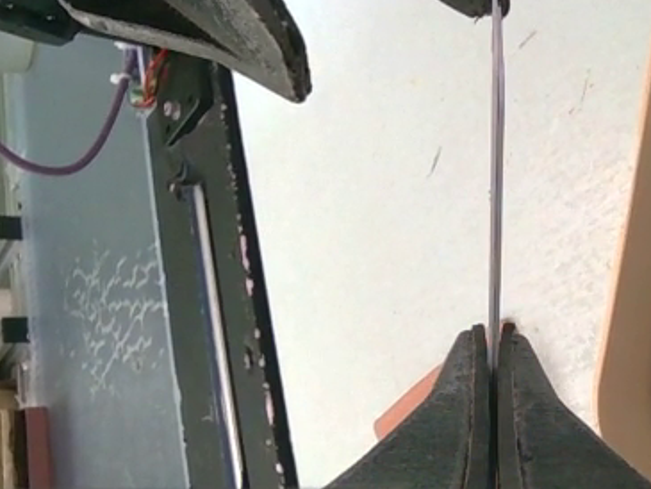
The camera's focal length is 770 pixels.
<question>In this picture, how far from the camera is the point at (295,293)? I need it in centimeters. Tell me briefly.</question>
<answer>Somewhere near 44.8 centimetres.</answer>
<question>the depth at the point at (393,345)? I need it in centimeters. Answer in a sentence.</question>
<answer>The camera is 36.7 centimetres from the point at (393,345).</answer>
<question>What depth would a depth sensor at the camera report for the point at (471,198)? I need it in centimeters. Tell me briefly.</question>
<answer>Around 32.4 centimetres.</answer>
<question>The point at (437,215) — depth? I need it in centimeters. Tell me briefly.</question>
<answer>Roughly 34.3 centimetres.</answer>
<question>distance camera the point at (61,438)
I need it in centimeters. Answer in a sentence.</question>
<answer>It's about 80.3 centimetres away.</answer>
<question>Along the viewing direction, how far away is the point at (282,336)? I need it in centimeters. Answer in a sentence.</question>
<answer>It's about 45.7 centimetres away.</answer>
